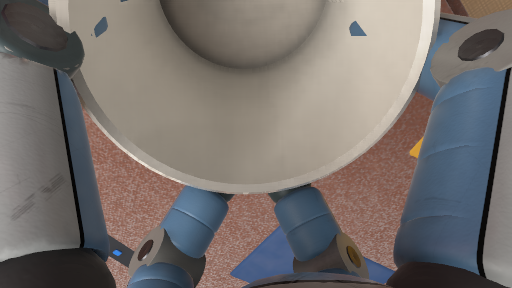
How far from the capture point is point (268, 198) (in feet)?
1.60

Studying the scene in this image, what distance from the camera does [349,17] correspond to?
13.1cm

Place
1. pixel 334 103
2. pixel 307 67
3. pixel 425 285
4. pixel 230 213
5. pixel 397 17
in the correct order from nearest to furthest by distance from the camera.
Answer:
pixel 425 285
pixel 397 17
pixel 334 103
pixel 307 67
pixel 230 213

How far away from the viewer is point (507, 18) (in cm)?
7.1

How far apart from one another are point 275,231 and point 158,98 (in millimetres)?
438

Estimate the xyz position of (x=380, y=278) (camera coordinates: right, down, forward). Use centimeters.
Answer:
(21.2, 22.9, 59.0)

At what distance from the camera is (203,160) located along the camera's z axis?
0.365 feet

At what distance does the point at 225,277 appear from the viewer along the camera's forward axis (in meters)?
0.60

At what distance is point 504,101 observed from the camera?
0.06 meters

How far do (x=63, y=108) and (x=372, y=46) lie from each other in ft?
0.29

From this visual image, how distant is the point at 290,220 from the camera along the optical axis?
0.13 meters

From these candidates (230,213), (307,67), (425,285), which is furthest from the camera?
(230,213)

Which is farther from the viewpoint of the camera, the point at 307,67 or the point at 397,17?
the point at 307,67

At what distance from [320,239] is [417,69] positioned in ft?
0.23

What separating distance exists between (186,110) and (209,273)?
0.53 metres

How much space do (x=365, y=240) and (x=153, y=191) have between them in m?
0.33

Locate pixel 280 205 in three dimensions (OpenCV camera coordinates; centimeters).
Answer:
(1.0, 2.4, 13.8)

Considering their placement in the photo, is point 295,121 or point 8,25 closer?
point 8,25

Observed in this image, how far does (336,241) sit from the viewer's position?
12.7 cm

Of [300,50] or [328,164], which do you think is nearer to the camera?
[328,164]

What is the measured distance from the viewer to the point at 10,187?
51 millimetres

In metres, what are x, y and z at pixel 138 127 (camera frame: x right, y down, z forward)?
(-0.035, -0.005, 0.102)

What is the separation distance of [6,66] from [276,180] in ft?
0.24
